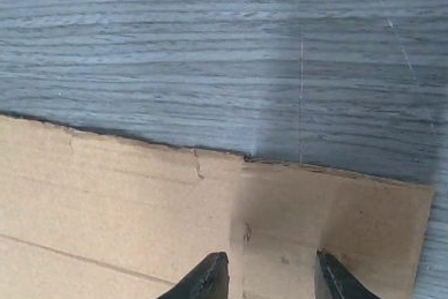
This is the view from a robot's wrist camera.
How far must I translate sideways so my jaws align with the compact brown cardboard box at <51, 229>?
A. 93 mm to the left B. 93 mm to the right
A
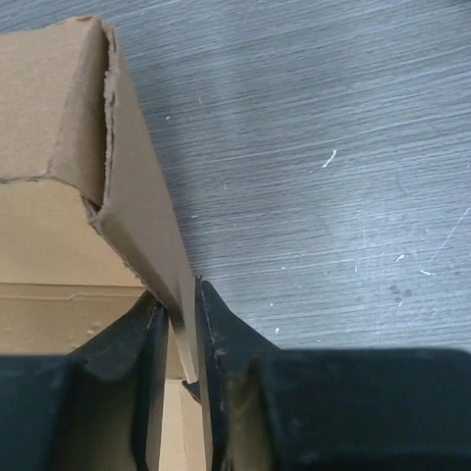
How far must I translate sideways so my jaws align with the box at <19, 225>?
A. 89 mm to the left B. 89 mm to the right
A
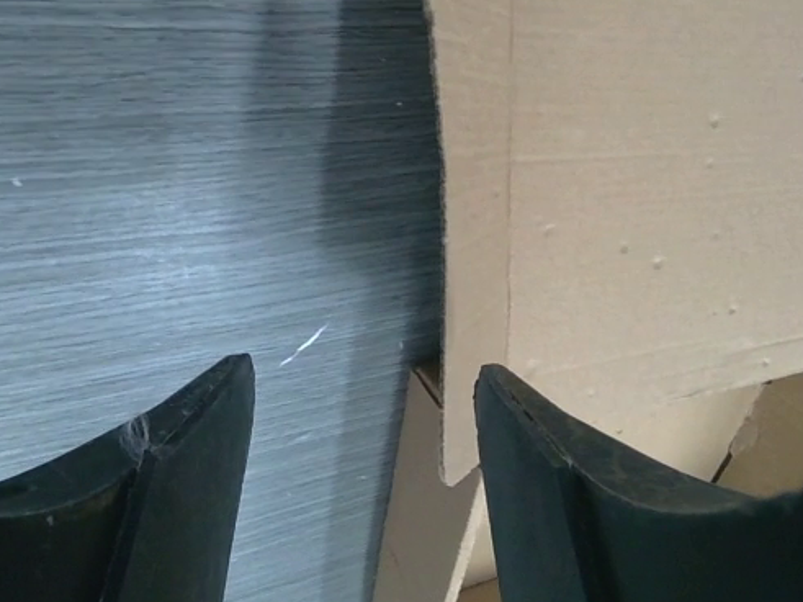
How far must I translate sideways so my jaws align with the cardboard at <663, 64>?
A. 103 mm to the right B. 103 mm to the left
A
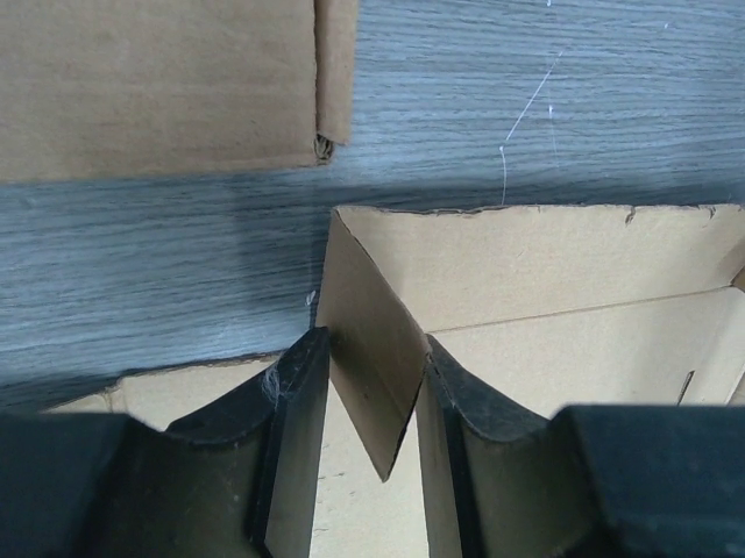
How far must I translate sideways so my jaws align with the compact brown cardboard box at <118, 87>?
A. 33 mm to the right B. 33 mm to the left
B
